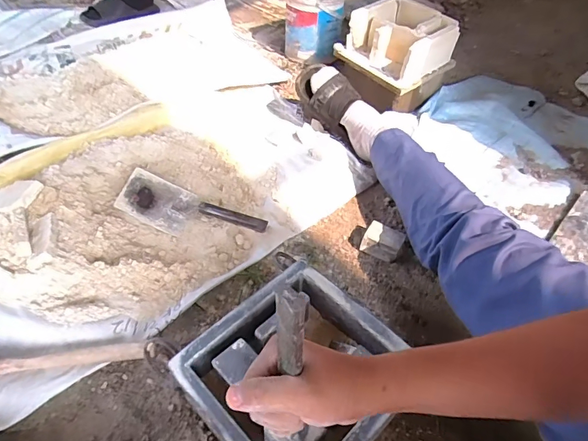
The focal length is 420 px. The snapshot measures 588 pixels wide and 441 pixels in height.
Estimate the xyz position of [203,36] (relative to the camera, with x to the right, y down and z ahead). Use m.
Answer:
(-0.282, -0.577, 1.321)

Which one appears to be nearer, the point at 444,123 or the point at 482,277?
the point at 482,277

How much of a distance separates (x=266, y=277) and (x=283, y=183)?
24.3cm

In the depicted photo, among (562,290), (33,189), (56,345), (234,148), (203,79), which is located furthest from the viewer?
(203,79)

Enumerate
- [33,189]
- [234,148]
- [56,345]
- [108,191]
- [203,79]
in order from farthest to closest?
[203,79]
[234,148]
[108,191]
[33,189]
[56,345]

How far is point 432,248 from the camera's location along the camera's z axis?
0.677m

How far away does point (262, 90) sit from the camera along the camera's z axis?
115.1cm

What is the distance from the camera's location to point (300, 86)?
3.143 feet

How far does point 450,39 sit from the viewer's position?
103.1 centimetres

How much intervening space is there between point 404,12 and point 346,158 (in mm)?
465

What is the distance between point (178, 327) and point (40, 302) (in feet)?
0.729

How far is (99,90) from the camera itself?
1.054 metres

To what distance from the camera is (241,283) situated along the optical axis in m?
0.761

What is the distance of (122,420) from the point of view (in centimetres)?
61.6

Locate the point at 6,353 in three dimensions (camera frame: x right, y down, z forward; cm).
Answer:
(-42.8, 19.8, 65.3)

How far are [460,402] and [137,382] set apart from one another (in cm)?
48.8

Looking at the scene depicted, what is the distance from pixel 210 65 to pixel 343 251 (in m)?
0.756

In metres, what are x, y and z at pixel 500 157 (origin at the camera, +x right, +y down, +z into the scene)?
(0.517, -0.158, 1.011)

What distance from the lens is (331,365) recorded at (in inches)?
13.46

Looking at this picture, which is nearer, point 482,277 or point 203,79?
point 482,277

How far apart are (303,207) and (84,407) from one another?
1.684ft

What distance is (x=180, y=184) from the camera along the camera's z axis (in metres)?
0.904

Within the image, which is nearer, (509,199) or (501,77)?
(509,199)
